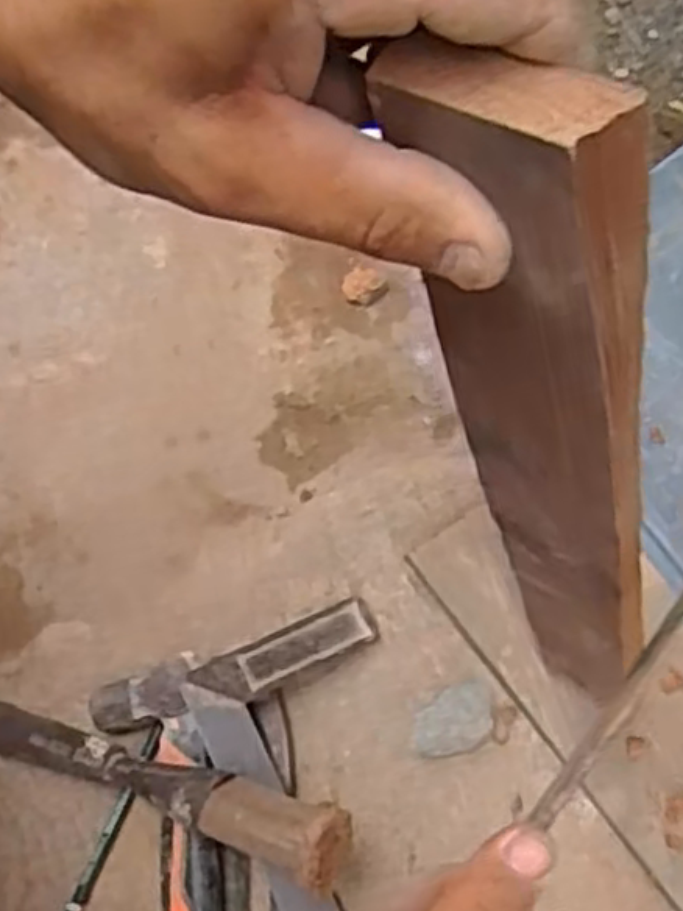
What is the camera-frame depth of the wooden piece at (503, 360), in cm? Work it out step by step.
Edge pixels: (422, 34), (608, 695)
Actual span across the view ~ 24.9 cm
Span in the image = sqrt((608 - 422)**2 + (695 - 34)**2) = 687 px
Focal length ~ 1000 px
Depth = focal length * actual span / span in the image = 1000 * 24.9 / 687 = 36.2 cm
